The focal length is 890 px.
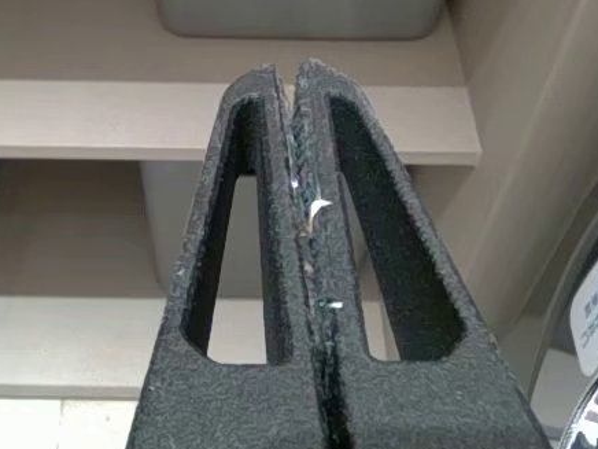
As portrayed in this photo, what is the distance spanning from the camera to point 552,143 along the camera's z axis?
0.582m

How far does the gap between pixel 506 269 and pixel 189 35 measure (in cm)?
30.8

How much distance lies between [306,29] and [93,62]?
17.2 cm

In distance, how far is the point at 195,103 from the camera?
67.9 centimetres

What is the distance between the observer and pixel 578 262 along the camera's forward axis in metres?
0.508

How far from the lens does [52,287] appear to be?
1.033m

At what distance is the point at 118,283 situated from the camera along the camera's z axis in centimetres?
104.6

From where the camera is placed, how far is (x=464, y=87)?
0.708m

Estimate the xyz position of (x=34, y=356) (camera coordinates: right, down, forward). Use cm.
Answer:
(-29.0, 14.3, 98.9)

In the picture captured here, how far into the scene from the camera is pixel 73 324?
1013 mm

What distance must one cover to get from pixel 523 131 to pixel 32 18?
15.83 inches

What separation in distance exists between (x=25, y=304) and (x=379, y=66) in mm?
529

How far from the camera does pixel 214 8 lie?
0.684m

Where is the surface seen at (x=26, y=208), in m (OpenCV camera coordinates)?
(-0.334, -0.022, 1.086)

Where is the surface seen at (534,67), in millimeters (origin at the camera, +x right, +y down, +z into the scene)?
(146, -99, 563)

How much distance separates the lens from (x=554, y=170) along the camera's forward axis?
23.87 inches

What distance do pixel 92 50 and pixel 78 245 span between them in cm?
41.3

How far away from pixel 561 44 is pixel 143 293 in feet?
2.117
